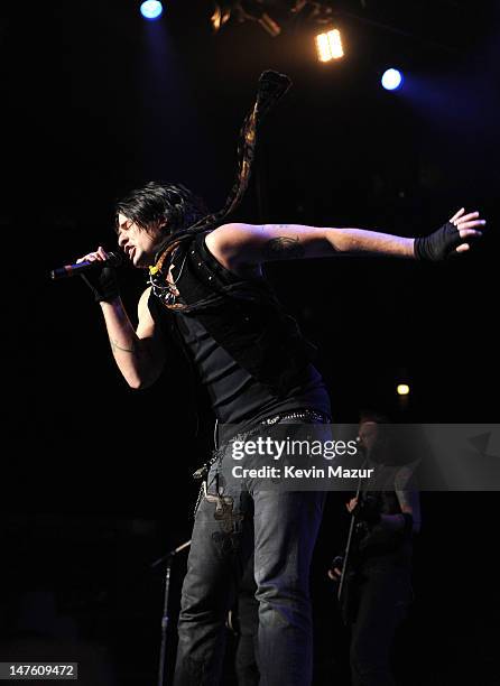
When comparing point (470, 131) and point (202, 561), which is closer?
point (202, 561)

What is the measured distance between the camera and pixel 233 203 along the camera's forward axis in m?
2.35

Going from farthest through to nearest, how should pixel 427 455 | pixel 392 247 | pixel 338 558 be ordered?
1. pixel 427 455
2. pixel 338 558
3. pixel 392 247

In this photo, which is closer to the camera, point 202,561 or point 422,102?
point 202,561

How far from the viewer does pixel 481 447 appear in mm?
6902

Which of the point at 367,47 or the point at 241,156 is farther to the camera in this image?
the point at 367,47

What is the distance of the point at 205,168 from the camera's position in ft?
20.6

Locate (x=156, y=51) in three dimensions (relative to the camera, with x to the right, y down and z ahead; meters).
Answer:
(-0.70, -2.19, 5.59)

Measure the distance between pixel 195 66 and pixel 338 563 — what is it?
381cm

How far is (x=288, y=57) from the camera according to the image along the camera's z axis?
5742 millimetres

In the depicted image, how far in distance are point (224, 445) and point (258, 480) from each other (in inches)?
7.5

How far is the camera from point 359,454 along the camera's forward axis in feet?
15.1

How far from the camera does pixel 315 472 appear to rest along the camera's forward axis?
80.1 inches

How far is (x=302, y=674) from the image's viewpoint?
1.82m

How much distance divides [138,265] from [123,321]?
194 mm

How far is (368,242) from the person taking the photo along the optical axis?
1.96 m

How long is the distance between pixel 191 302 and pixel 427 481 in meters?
5.30

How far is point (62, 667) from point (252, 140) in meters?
2.76

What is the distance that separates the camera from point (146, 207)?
2.42 m

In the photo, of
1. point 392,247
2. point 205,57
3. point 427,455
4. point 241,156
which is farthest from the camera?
point 427,455

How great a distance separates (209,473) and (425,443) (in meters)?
5.03

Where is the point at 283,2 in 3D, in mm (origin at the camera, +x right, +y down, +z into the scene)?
(225, -2319, 5078)

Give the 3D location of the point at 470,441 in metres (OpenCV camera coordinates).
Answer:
(2.08, 0.92, 7.02)
